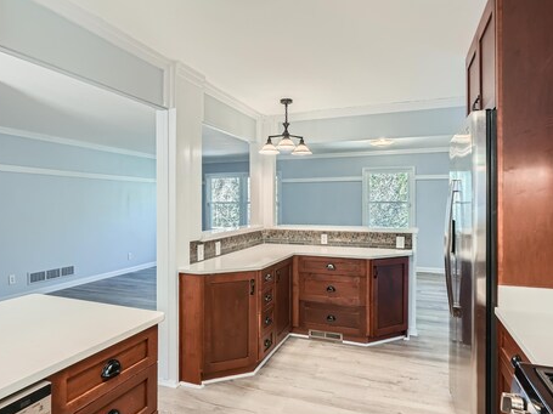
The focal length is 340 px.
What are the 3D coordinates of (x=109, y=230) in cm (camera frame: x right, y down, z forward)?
(-333, 45, 684)

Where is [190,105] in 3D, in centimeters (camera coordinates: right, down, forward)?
(-75, -89, 295)

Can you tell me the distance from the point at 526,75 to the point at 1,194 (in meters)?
6.10

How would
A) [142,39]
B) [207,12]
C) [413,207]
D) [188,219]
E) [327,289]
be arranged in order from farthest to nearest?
[413,207], [327,289], [188,219], [142,39], [207,12]

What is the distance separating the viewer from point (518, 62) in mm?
1636

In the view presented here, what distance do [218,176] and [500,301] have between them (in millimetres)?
7838

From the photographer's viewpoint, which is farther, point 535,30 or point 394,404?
point 394,404

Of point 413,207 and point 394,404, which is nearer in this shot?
point 394,404

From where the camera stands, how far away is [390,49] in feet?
8.06

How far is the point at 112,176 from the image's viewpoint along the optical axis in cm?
694

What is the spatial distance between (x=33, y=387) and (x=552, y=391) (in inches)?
60.5

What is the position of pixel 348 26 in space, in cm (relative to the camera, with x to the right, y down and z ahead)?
(44, -112, 211)

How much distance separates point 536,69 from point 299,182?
626cm

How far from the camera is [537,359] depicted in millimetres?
1211

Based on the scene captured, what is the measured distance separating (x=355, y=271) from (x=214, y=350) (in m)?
1.56

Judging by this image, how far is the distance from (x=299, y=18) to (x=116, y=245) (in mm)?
6321

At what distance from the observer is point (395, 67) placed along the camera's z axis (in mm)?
2799

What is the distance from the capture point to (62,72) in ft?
6.37

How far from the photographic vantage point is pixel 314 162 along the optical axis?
7.68 m

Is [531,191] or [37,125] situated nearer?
[531,191]

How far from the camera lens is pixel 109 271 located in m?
6.85

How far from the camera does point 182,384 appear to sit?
109 inches

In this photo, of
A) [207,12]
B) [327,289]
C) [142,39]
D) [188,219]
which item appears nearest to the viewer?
[207,12]
